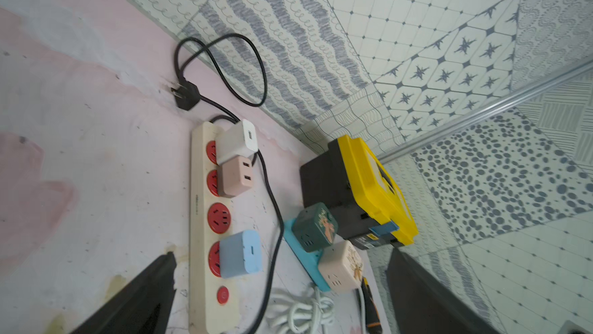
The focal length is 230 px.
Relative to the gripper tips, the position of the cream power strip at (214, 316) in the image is lower.
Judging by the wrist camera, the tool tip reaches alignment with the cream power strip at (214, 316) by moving down.
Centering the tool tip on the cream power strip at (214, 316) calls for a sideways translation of 72 mm to the left.
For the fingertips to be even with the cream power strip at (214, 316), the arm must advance 72 mm.
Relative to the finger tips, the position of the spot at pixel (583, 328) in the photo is lower.
